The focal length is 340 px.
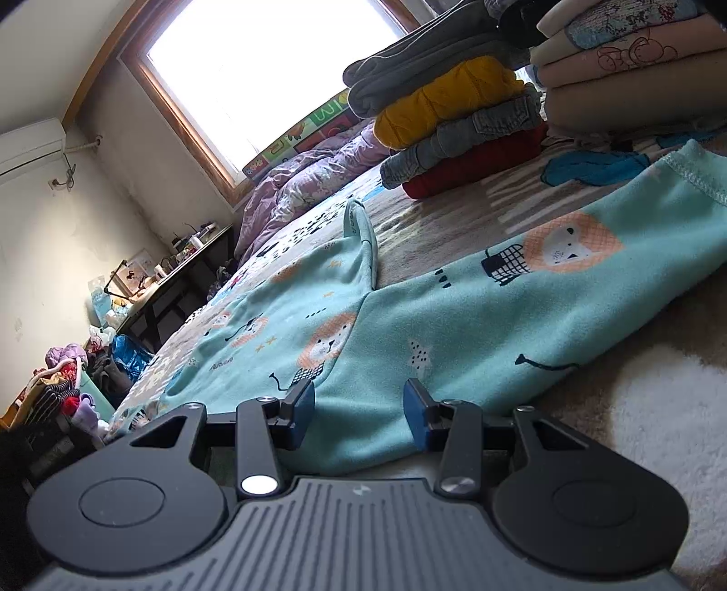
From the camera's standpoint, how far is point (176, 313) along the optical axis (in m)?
2.12

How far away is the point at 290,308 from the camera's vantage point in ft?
1.19

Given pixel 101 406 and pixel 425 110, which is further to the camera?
pixel 101 406

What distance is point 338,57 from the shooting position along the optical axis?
1.47 metres

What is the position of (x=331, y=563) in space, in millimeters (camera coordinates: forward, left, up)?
(38, 4, -37)

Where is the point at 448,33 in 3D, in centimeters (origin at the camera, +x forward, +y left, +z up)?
(28.9, -10.4, 31.8)

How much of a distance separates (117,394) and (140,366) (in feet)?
0.66

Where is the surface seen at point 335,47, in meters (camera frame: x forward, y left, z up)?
(1.442, 0.134, 1.413)

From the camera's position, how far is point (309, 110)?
1.64 meters

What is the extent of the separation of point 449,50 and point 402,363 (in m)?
0.35

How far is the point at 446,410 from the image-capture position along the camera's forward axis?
9.6cm

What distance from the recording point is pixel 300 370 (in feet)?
0.76

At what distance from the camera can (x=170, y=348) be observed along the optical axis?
84.5 cm

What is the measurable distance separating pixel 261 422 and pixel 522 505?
0.216 ft

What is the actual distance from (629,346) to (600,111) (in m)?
0.24

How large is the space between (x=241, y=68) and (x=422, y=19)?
1069 millimetres

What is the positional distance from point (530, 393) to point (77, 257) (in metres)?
2.38

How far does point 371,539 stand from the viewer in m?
0.04

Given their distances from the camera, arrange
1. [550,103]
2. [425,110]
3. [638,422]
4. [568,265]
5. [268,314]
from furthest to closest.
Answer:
[268,314] > [425,110] > [550,103] > [568,265] > [638,422]

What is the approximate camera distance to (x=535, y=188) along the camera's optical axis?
0.24 metres

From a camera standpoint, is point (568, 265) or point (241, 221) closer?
point (568, 265)

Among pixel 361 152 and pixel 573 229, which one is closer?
pixel 573 229

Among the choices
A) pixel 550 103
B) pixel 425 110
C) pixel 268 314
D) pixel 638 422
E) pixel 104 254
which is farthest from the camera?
pixel 104 254
